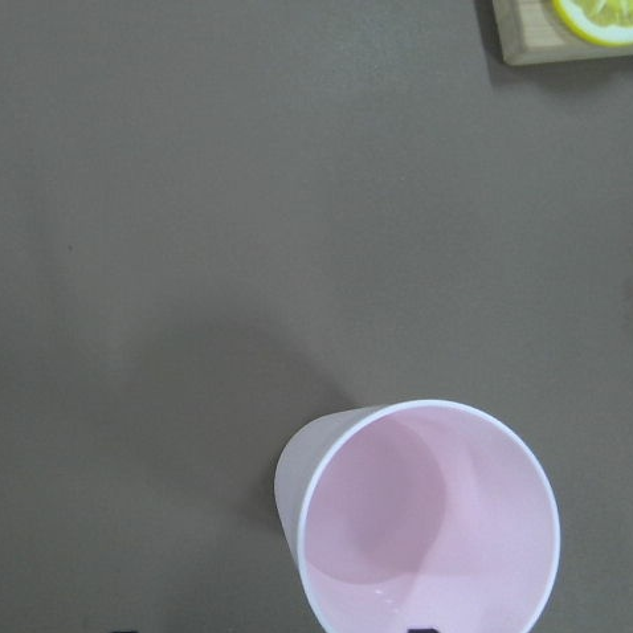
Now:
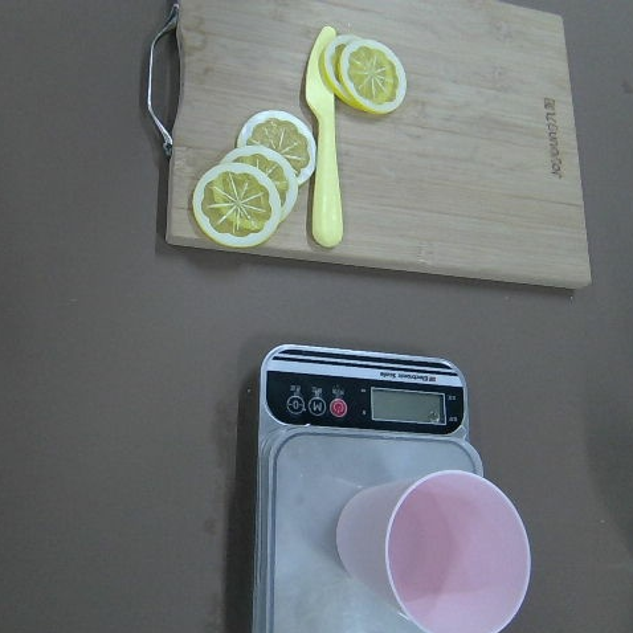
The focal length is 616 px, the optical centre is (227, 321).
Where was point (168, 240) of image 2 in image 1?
[511, 59]
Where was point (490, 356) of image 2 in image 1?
out of view
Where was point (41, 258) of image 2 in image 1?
[341, 129]
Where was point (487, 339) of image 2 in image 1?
out of view
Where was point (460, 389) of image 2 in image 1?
out of view
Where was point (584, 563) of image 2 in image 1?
out of view
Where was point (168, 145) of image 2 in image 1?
out of view
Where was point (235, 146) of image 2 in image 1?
out of view
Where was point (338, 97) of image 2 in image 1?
out of view
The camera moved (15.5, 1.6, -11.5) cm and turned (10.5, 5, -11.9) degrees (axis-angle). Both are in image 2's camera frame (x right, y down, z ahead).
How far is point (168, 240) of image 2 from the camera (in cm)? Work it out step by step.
Match in image 1: (511, 59)
Lens distortion: small
Corrected for the turn = (511, 59) rotated by (-10.5, -5, 11.9) degrees = (469, 242)
Disparity in x = 469 − 168 = 301 px
Pixels from centre = 469 − 227 = 242 px
Depth = (focal length × move right − pixels from centre × move ahead) ÷ disparity = (616 × 15.5 − 242 × (-11.5)) ÷ 301 = (9548 − (-2783)) ÷ 301 = 12331 ÷ 301 = 41.0 cm
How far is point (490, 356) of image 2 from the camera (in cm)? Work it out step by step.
Match in image 1: out of view, so can't triangulate
Depth by eye ≈ 45.7 cm
